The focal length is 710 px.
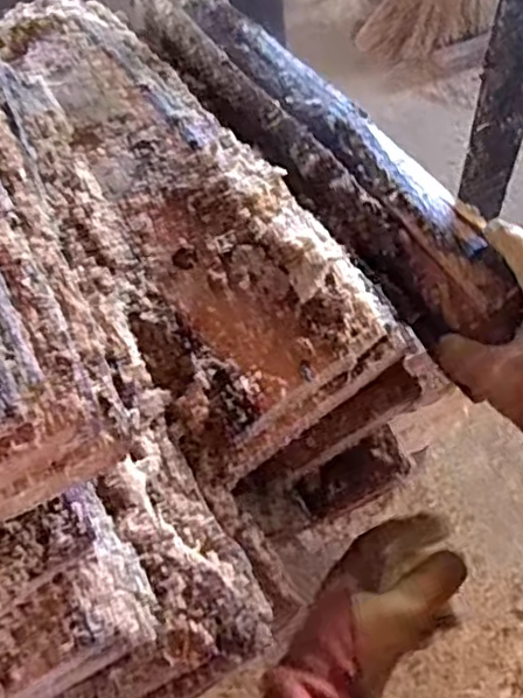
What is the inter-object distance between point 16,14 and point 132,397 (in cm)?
45.3

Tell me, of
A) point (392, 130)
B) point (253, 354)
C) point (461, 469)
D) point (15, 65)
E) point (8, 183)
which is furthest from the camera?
point (392, 130)

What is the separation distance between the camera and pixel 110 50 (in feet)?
2.08

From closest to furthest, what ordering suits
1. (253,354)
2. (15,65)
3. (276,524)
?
(253,354), (276,524), (15,65)

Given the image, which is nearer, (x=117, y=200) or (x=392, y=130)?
(x=117, y=200)

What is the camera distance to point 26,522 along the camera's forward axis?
1.121ft

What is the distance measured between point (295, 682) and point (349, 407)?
0.19m

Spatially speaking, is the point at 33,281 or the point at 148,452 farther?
the point at 148,452

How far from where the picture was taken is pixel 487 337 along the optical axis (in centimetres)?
47.3

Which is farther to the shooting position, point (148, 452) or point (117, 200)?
point (117, 200)

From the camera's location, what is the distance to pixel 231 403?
429 mm

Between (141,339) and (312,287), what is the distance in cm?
11.6

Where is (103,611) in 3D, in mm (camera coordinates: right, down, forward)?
(-72, 120, 341)

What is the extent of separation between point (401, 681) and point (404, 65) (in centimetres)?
180.8

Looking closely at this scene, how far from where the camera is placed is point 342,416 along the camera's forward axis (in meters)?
0.52

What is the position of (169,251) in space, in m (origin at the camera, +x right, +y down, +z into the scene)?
(-0.064, -0.068, 0.495)

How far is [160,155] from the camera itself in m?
0.55

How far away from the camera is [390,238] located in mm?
523

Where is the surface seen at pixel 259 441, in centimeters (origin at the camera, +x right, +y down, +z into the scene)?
(-0.1, 5.5, 43.4)

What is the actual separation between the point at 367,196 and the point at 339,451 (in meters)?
0.19

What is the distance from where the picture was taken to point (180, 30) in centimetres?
70.9

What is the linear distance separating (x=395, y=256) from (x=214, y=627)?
28.5 centimetres

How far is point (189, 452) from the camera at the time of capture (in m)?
0.44
